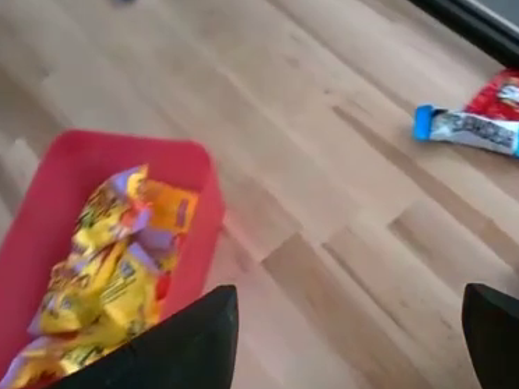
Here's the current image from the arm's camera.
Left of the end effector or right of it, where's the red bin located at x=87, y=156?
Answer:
left
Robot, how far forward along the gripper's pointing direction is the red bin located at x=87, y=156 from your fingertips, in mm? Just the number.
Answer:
243
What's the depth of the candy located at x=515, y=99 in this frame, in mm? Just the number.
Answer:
370
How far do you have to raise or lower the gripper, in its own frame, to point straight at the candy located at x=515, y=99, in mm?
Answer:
up by 23
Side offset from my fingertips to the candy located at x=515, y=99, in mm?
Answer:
right by 154
